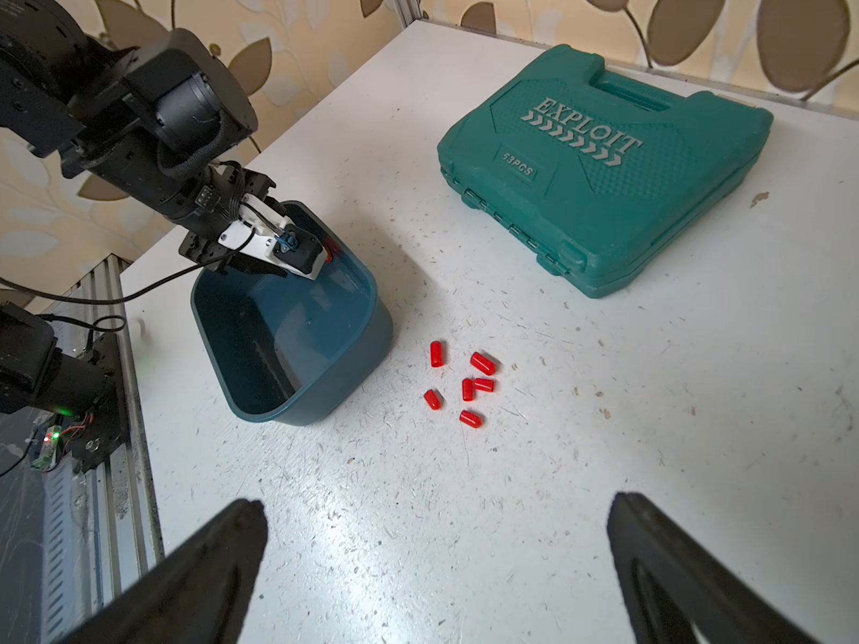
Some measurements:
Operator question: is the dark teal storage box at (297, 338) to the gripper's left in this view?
Yes.

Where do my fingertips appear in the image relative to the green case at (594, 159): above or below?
Below.

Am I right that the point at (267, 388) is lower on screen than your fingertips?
No.

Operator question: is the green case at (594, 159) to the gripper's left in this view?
No.

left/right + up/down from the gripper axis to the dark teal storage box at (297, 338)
Left by 152 mm, then down by 117 mm.

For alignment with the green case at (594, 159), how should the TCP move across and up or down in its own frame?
Right by 141 mm, then up by 61 mm.

